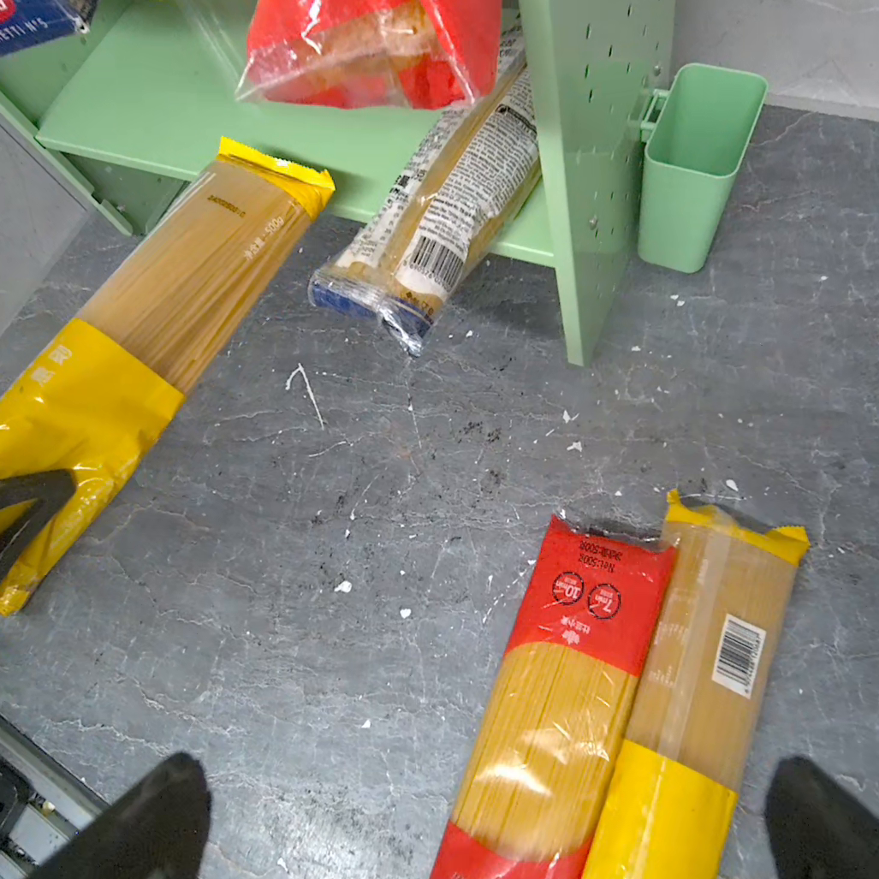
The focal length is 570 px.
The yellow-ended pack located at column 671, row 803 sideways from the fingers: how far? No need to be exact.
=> right: 0.09 meters
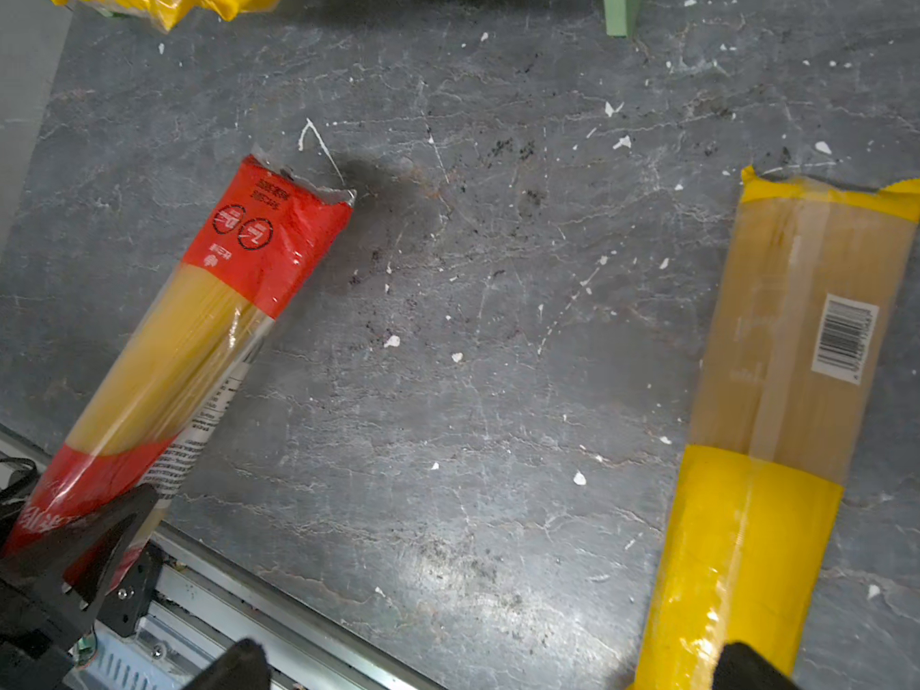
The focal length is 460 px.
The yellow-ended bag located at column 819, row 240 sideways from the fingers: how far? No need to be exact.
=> right: 0.16 meters
